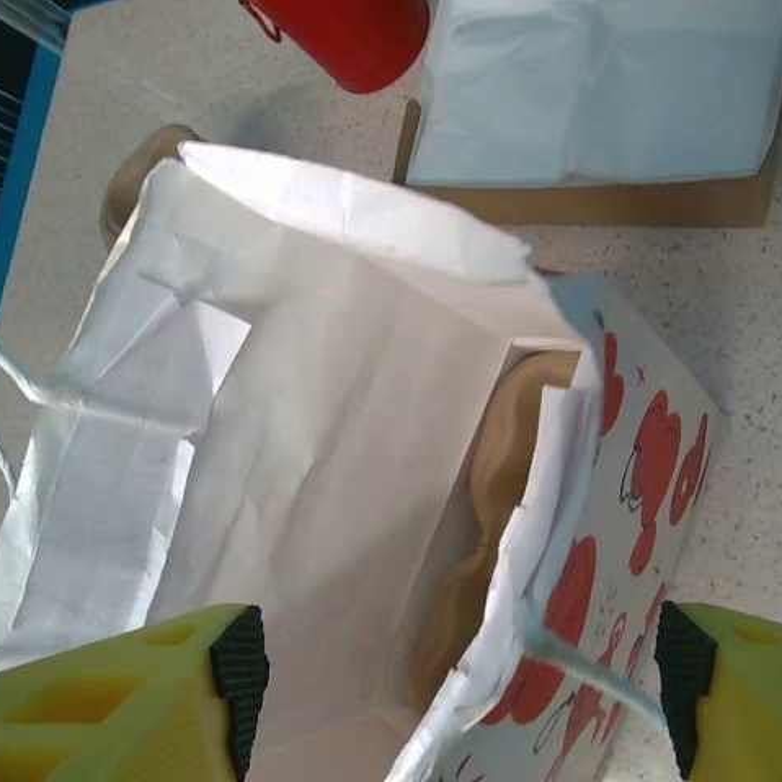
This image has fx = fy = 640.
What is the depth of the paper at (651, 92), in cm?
37.0
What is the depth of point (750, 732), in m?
0.066
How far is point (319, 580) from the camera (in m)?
0.267
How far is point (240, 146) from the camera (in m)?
0.548
